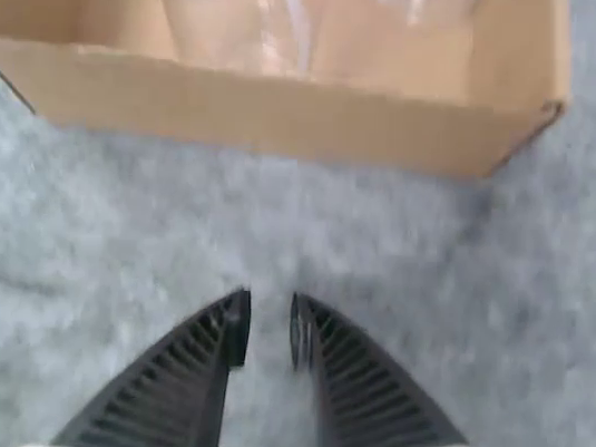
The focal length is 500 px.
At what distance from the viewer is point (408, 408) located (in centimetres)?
9.2

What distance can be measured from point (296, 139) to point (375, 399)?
89 millimetres

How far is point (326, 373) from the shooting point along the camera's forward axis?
4.02 inches

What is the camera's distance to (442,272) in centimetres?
16.1

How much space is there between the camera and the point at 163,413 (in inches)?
3.46

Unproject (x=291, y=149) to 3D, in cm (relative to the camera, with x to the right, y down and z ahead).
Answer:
(-0.2, -2.4, 16.6)

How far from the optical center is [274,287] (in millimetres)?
157

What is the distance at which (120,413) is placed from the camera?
0.287 feet

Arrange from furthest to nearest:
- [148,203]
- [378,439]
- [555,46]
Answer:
[148,203]
[555,46]
[378,439]

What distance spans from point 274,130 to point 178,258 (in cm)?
5.0

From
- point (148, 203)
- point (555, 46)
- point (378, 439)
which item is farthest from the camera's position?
point (148, 203)

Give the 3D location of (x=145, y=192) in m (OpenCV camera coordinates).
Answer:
(-0.049, -0.010, 0.162)

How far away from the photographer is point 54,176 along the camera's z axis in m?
0.16

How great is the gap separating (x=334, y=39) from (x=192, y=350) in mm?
123

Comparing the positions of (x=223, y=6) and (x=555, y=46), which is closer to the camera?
(x=555, y=46)

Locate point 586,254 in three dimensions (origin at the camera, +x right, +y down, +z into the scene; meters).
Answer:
(0.095, 0.010, 0.165)

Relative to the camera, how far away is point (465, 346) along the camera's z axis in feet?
0.51

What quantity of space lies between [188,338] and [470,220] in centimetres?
10.1

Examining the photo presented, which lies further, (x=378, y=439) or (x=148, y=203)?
(x=148, y=203)

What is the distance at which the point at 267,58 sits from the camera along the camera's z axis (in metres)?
0.18

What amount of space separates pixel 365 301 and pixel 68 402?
92 mm
